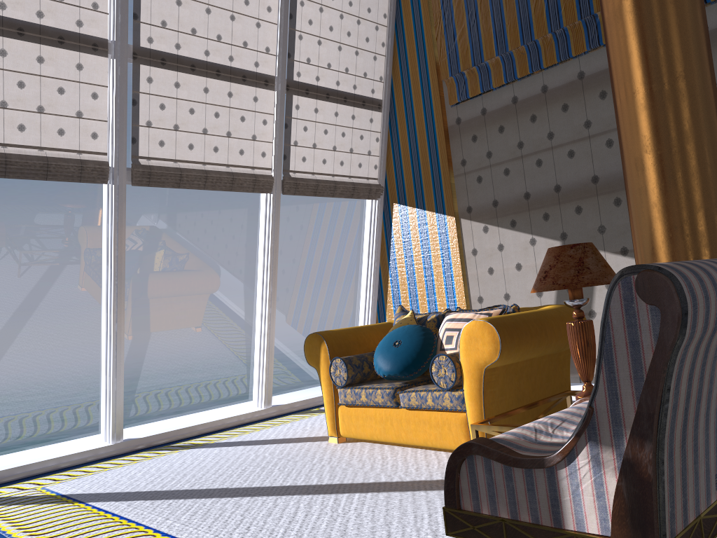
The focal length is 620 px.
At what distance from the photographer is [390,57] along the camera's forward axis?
6.74 metres

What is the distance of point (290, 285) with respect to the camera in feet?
100.0

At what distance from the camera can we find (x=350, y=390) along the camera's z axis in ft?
14.3

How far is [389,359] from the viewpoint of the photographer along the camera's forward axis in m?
4.14

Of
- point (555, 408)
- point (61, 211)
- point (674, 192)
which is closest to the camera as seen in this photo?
point (674, 192)

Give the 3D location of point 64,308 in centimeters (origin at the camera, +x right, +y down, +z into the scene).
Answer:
(-1215, 130, 2457)

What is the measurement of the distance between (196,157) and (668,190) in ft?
12.4

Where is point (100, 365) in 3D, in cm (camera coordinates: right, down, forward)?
(-1110, 367, 2541)

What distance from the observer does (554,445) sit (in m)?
1.82

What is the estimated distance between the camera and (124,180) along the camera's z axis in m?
4.91

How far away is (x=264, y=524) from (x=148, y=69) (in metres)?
3.70

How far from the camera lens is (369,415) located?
14.0 ft

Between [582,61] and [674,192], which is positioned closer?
[674,192]

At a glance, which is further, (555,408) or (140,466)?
(555,408)

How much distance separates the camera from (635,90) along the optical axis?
320 centimetres

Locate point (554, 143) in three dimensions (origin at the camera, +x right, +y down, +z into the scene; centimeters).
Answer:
(162, -117, 549)

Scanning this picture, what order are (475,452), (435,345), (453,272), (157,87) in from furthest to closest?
1. (453,272)
2. (157,87)
3. (435,345)
4. (475,452)

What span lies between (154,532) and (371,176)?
15.1 feet

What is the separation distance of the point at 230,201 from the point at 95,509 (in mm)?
26801

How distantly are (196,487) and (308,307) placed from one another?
27.3 metres

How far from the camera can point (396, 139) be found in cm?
680

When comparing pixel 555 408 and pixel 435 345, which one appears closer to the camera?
pixel 435 345

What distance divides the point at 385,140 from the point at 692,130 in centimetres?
412
